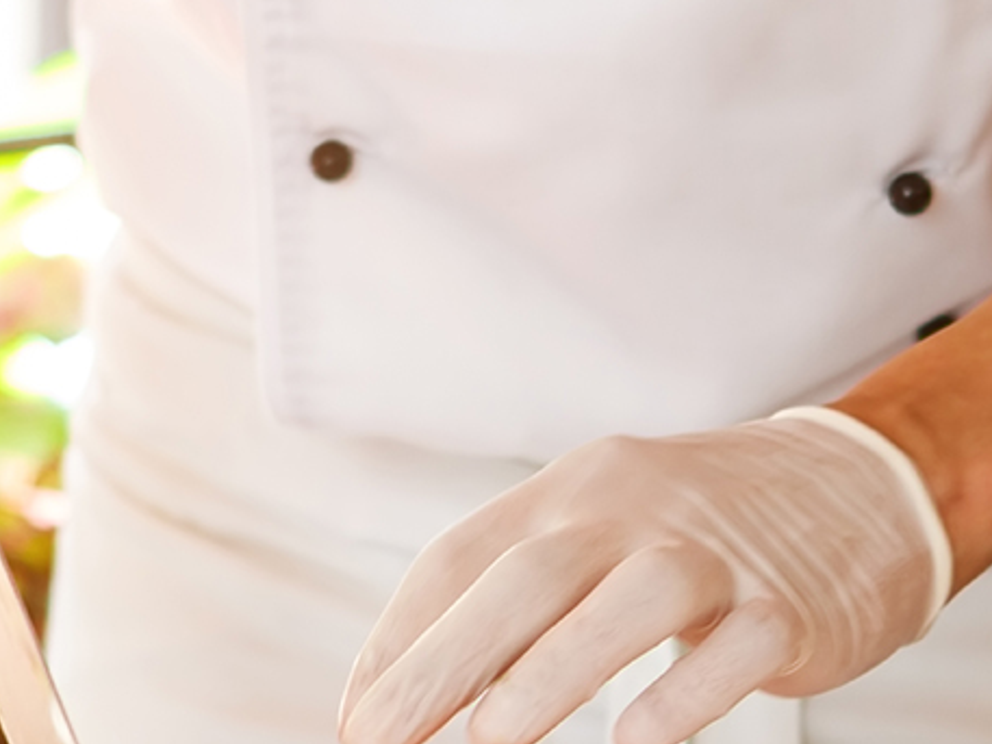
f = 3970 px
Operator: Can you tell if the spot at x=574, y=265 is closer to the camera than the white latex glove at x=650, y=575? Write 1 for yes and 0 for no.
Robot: 0
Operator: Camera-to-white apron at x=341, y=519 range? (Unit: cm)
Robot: It's about 150 cm away.
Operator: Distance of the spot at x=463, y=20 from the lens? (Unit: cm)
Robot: About 140 cm from the camera.
